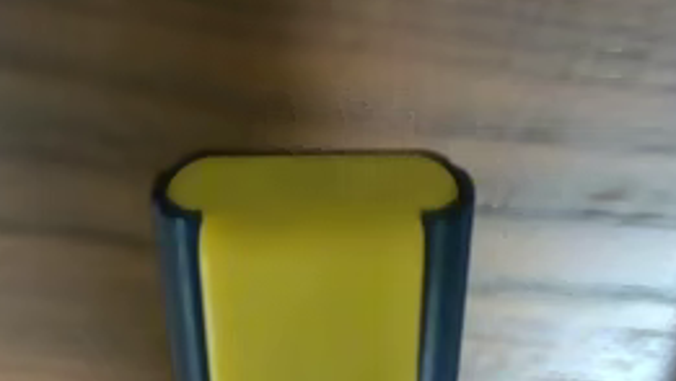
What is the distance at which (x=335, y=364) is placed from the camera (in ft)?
0.21

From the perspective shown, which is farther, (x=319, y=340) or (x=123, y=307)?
(x=123, y=307)

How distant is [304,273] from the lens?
6.2cm

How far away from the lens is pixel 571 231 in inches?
4.00

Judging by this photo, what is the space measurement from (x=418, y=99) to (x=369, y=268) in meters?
0.04

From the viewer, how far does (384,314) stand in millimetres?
64

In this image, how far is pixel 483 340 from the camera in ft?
0.36

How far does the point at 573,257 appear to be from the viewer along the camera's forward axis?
0.10 m

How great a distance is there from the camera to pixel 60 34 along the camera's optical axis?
0.09 m

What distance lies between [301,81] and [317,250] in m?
0.04

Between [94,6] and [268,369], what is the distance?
0.05m

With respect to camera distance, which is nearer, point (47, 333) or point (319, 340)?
point (319, 340)

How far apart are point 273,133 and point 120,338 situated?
0.04 metres

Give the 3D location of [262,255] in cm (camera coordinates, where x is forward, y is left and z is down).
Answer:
(6.2, 0.6, 0.5)

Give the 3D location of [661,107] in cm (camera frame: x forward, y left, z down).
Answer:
(9.5, -3.6, -0.9)

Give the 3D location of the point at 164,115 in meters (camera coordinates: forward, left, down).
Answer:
(0.097, 0.020, -0.008)

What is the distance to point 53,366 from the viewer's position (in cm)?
11.2

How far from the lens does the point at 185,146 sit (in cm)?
9.8

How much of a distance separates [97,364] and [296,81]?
4.8 centimetres

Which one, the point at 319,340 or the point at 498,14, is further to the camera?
the point at 498,14

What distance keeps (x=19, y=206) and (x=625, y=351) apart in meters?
0.08
